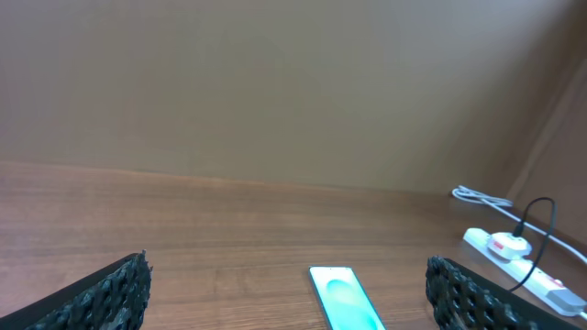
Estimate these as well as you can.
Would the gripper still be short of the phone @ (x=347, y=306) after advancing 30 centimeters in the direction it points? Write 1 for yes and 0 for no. 0
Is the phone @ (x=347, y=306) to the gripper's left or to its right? right
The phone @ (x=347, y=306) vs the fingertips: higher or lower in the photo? lower
